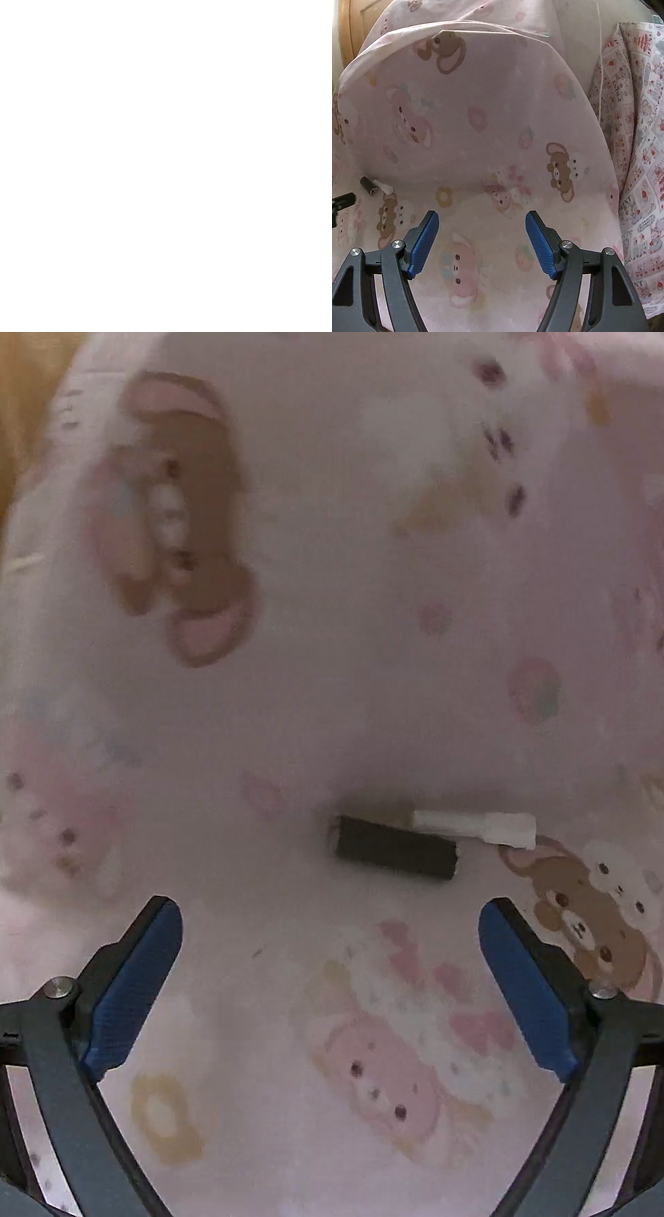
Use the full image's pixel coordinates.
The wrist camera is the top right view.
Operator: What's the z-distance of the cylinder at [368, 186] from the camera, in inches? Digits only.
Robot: 8.0
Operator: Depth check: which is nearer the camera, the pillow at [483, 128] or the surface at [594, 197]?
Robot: pillow at [483, 128]
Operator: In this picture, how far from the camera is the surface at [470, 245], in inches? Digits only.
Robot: 6.3
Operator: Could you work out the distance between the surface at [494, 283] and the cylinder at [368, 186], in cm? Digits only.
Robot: 25.2
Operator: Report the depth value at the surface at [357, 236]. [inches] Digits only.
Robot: 5.6
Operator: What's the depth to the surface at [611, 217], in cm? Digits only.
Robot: 18.5
